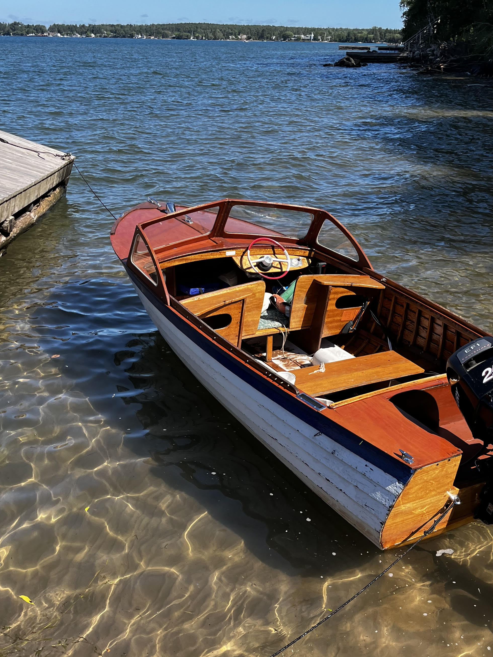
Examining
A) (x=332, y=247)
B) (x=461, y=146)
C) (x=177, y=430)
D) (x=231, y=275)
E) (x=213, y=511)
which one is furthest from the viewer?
(x=461, y=146)

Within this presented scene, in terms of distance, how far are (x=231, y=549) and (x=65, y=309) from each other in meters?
6.05

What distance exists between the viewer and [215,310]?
7.39 m

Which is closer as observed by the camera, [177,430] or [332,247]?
[177,430]

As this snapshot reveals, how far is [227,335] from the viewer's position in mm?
7602

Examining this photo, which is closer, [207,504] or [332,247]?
[207,504]

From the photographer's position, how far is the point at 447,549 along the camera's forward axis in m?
5.36

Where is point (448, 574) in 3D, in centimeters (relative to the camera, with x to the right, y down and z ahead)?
(175, 214, 511)

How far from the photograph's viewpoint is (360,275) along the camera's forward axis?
26.0 ft

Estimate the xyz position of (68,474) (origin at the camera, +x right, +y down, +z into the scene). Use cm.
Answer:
(-186, 154, 657)

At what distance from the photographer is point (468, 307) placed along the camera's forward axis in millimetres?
10031

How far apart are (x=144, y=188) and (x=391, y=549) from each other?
45.9ft

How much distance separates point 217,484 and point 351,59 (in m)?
75.0

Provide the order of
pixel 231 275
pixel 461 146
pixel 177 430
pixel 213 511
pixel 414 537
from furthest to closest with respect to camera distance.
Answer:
1. pixel 461 146
2. pixel 231 275
3. pixel 177 430
4. pixel 213 511
5. pixel 414 537

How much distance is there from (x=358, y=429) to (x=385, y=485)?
0.57 meters

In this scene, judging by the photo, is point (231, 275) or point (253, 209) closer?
point (231, 275)

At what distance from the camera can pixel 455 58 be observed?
58093 millimetres

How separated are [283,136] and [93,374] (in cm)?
2039

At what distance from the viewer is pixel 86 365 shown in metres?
8.63

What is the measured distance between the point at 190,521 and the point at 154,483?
0.71 metres

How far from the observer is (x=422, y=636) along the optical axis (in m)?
4.57

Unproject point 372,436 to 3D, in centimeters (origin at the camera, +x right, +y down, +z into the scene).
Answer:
(104, 89, 499)

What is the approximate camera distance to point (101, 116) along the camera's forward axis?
3091 cm
